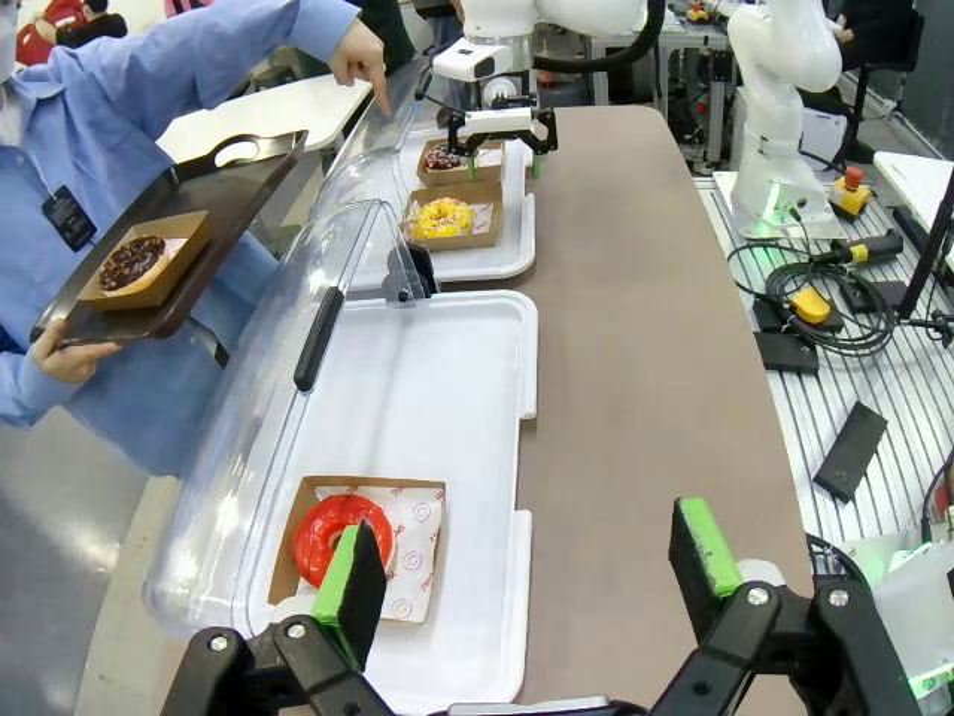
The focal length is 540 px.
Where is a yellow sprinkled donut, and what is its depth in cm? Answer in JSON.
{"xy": [444, 217], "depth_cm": 78.4}
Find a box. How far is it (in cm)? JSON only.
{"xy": [479, 194], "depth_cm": 84.0}
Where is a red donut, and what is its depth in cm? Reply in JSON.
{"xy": [325, 521], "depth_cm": 44.2}
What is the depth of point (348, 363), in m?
0.59
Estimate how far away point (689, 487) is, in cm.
48.1
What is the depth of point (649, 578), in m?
0.42
